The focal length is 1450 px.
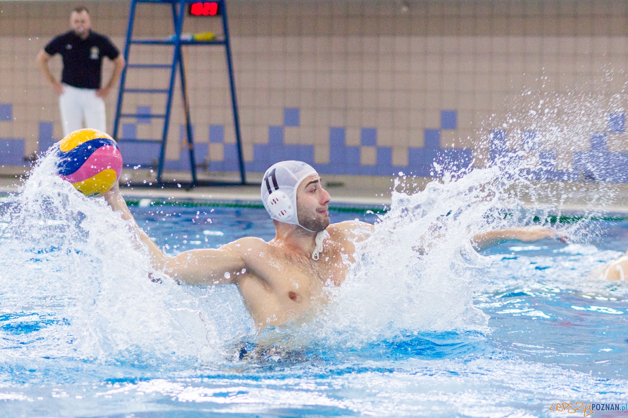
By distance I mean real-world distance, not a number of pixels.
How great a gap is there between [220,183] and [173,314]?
461 inches

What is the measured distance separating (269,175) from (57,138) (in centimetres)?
1465

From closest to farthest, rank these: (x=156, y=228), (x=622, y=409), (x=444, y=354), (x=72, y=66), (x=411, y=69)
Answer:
1. (x=622, y=409)
2. (x=444, y=354)
3. (x=156, y=228)
4. (x=72, y=66)
5. (x=411, y=69)

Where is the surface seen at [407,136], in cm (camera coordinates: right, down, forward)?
(123, -96, 1909)

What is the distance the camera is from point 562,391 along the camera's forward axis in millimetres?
4684

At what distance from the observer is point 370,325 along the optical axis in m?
5.92

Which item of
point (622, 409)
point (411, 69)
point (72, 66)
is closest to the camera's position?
point (622, 409)

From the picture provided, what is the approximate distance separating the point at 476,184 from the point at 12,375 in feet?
8.41

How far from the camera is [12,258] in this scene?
9937 millimetres

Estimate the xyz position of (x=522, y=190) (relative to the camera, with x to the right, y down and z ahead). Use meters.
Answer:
(2.38, -0.21, 16.58)

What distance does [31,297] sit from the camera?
7895 millimetres

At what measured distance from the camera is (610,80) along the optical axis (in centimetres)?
1806

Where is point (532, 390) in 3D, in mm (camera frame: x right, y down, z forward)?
(711, 593, 4727)

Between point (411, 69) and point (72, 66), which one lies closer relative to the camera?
point (72, 66)

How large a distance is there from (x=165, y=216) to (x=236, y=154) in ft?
19.1

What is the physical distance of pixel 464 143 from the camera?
18.8 meters

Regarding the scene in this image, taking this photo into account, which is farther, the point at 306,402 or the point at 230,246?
the point at 230,246

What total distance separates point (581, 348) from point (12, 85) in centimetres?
1524

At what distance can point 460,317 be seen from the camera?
646 centimetres

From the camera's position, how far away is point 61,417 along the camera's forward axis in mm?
4137

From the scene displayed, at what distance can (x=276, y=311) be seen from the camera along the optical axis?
5586mm

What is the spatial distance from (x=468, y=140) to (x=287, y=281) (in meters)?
13.4

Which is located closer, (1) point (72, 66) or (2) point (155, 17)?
(1) point (72, 66)
